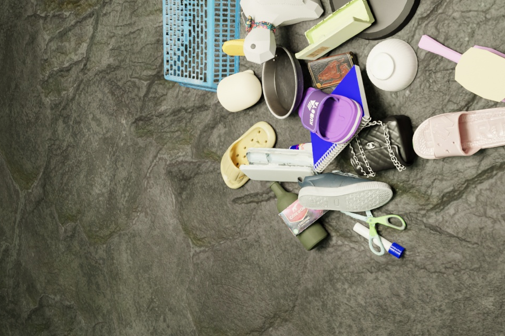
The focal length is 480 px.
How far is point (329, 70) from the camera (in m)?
1.163
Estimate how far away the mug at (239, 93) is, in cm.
132.4
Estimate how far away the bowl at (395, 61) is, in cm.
107.4
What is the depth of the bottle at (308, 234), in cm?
129.9
